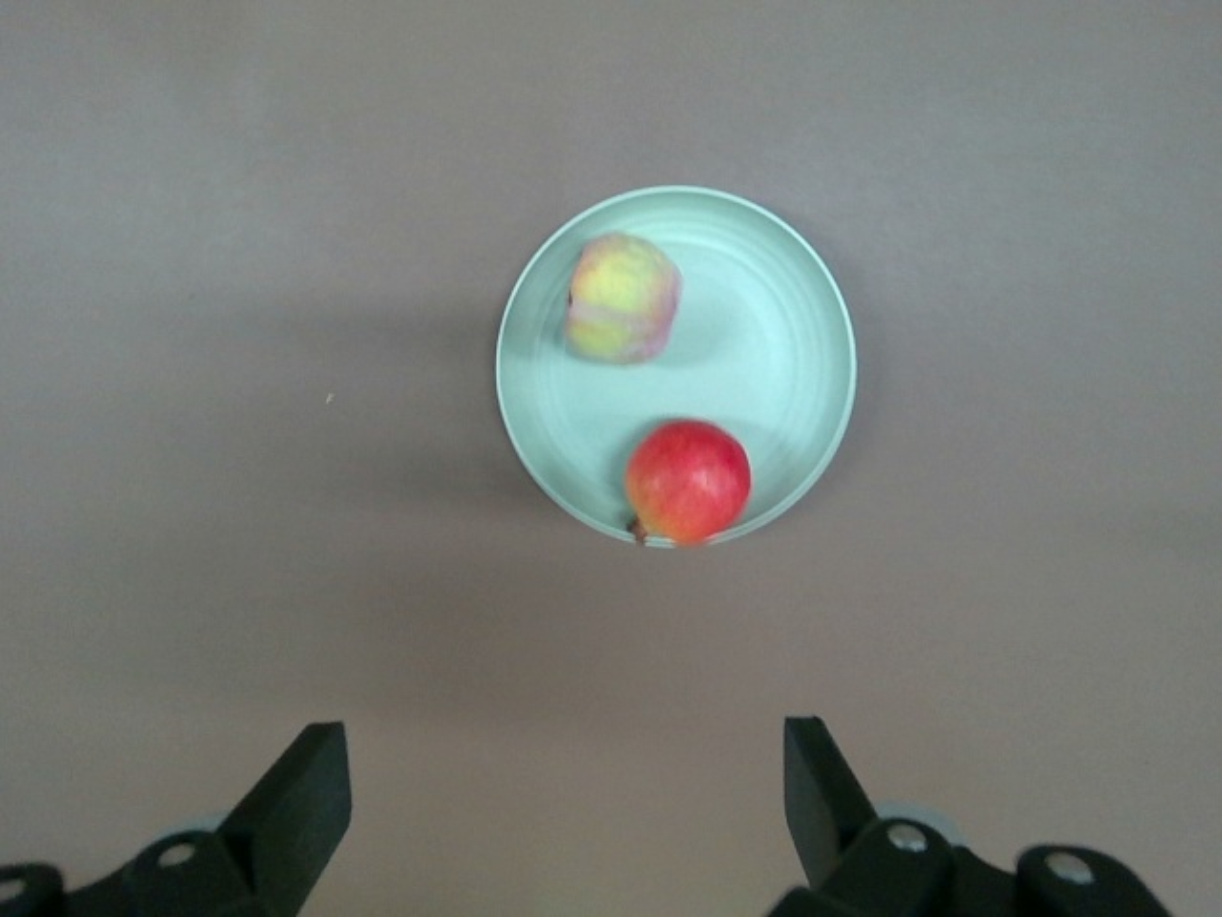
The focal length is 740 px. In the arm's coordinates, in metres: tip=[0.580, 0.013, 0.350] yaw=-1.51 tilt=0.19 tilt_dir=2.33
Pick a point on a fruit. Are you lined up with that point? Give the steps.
Fruit: at (690, 469)
Spot straight below the gripper: (661, 449)
Error right in the picture ≈ 0.017 m
Error up in the picture ≈ -0.009 m
Picture right, in the arm's axes = (cos(yaw), sin(yaw)) = (cos(-1.51), sin(-1.51)) = (0.061, -0.998)
Picture up, in the arm's axes = (-sin(yaw), cos(yaw)) = (0.998, 0.061)
Move = error right * picture right + error up * picture up = 0.017 * (0.061, -0.998) + (-0.009) * (0.998, 0.061) = (-0.008, -0.018) m
Goal = tip + move = (0.580, 0.013) + (-0.008, -0.018) = (0.572, -0.005) m
Distance to move = sqrt((-0.008)^2 + (-0.018)^2) = 0.01970 m
Lined up (within 0.02 m)? 0.01970 < 0.02, so yes
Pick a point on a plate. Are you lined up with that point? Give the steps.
Plate: at (757, 362)
Spot straight below the gripper: (661, 449)
Error right in the picture ≈ 0.057 m
Error up in the picture ≈ 0.047 m
Picture right, in the arm's axes = (cos(yaw), sin(yaw)) = (cos(-1.51), sin(-1.51)) = (0.061, -0.998)
Picture up, in the arm's axes = (-sin(yaw), cos(yaw)) = (0.998, 0.061)
Move = error right * picture right + error up * picture up = 0.057 * (0.061, -0.998) + 0.047 * (0.998, 0.061) = (0.050, -0.054) m
Goal = tip + move = (0.580, 0.013) + (0.050, -0.054) = (0.630, -0.041) m
Distance to move = sqrt(0.050^2 + (-0.054)^2) = 0.074 m
Lined up (within 0.02 m)? 0.074 >= 0.02, so no
